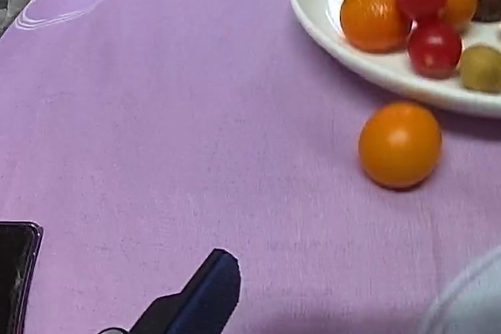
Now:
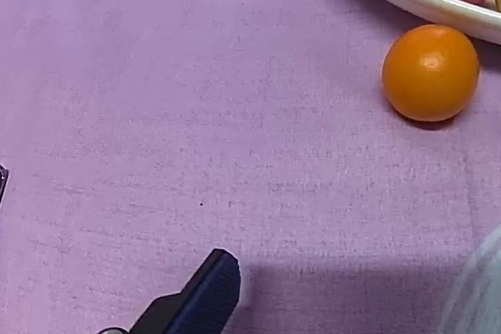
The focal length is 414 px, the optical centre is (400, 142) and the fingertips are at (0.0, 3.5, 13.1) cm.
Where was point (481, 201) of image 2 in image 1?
[445, 252]
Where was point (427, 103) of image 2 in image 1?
[397, 172]
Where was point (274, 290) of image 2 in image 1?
[272, 329]
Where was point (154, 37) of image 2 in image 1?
[165, 113]
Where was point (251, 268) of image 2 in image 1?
[253, 312]
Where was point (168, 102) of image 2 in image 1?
[181, 172]
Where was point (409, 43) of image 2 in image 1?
[380, 121]
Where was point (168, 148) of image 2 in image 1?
[183, 212]
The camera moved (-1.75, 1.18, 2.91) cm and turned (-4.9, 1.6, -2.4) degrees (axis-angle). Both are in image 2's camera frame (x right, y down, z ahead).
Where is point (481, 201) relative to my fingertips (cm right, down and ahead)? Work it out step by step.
Match in image 1: (445, 252)
Lens distortion: small
Corrected for the turn = (445, 252) rotated by (4.9, -1.6, 2.4) degrees = (429, 216)
Disparity in x = 429 - 481 = -52 px
Pixels from centre = 429 - 400 = 29 px
Depth = (focal length * move right - pixels from centre * move ahead) / disparity = (414 * (-1.75) - 29 * 2.91) / (-52) = (-724.5 - 84.39) / (-52) = -808.89 / (-52) = 15.6 cm
Right of the camera = (x - centre x) * depth / focal length = (481 - 400) * 15.6 / 414 = 3.1 cm
Down from the camera = (y - centre y) * depth / focal length = (201 - 142) * 15.6 / 414 = 2.2 cm
From the fingertips = (right, down, depth) - fingertips = (3.1, 2.2, 15.6) - (0.0, 3.5, 13.1) = (3.1, -1.3, 2.5) cm
Between the fingers? no
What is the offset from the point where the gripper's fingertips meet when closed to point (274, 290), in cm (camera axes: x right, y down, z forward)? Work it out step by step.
Match in image 1: (272, 329)
Lens distortion: too large to triangulate
Depth: about 12.6 cm
Right of the camera: about -4.2 cm
Down from the camera: about 4.9 cm
From the fingertips = (right, down, depth) - fingertips = (-4.2, 4.9, 12.6) - (0.0, 3.5, 13.1) = (-4.2, 1.4, -0.5) cm
Between the fingers? maybe
